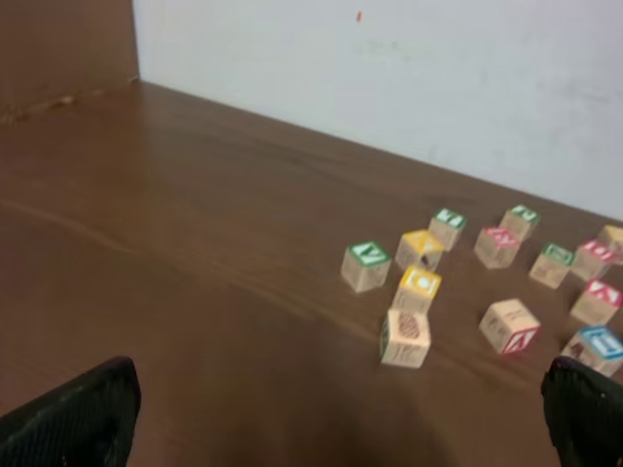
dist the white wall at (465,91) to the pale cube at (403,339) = 38.3 cm
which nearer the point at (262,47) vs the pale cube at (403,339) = The pale cube at (403,339)
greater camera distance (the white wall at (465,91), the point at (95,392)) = The white wall at (465,91)
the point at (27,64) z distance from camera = 54.3 cm
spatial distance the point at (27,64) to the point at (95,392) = 60.5 cm
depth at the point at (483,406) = 29.4 cm
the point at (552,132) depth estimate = 52.7 cm
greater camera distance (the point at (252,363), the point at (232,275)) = The point at (232,275)
